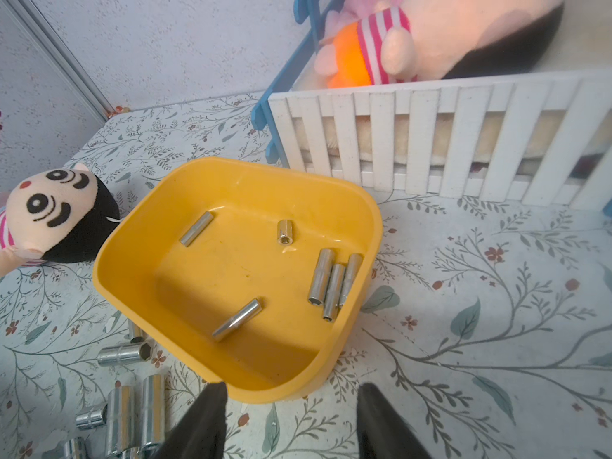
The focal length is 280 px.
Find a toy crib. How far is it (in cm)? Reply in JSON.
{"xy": [555, 98], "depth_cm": 17.6}
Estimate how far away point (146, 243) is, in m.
0.302
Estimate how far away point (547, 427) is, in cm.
16.0
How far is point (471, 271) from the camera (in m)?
0.220
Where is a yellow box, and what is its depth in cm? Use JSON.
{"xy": [176, 287], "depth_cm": 29.9}
